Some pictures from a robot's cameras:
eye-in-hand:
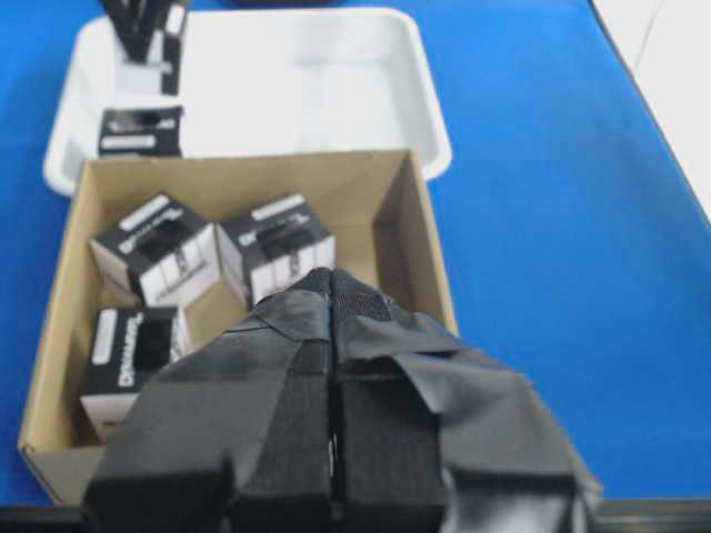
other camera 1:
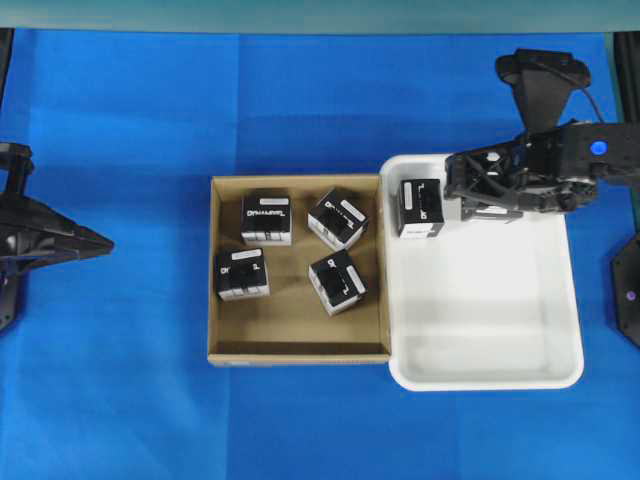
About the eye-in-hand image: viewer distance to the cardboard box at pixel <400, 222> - 0.514 m.
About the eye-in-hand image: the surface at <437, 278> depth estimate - 0.415 m.
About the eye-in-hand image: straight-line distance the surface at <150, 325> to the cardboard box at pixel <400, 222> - 0.200 m.
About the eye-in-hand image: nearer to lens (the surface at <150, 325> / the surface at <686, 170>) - The surface at <150, 325>.
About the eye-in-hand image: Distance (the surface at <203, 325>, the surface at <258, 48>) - 0.297 m.
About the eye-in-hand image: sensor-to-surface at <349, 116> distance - 0.606 m.
